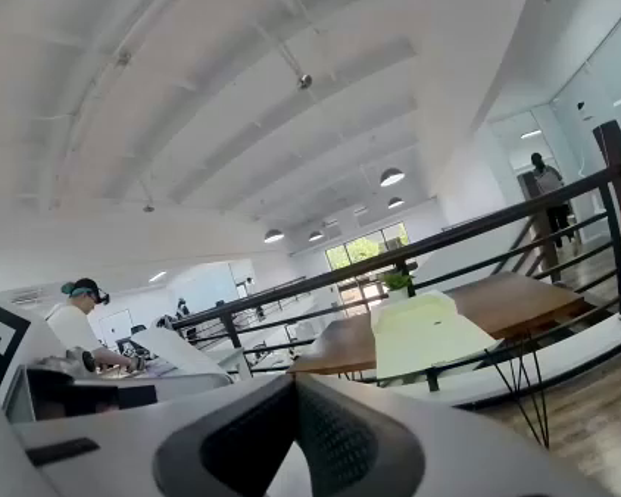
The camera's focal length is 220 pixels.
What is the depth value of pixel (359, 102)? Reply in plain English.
The estimated depth of pixel (359, 102) from the camera is 365 cm.
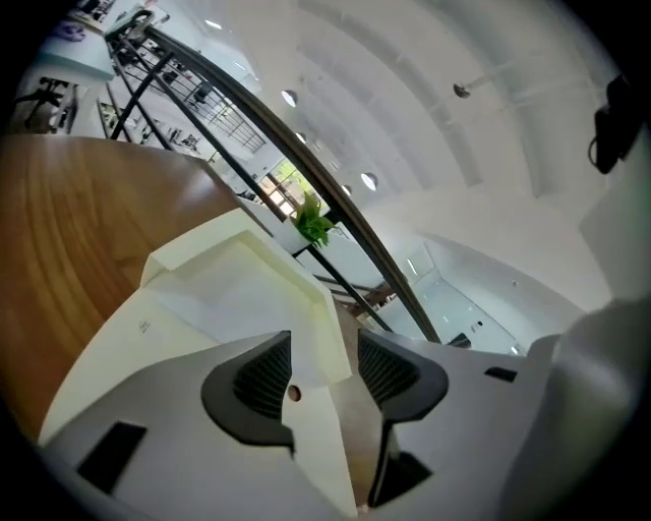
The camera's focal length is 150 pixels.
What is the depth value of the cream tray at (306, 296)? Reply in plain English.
The estimated depth of the cream tray at (306, 296) from the camera is 39 cm.
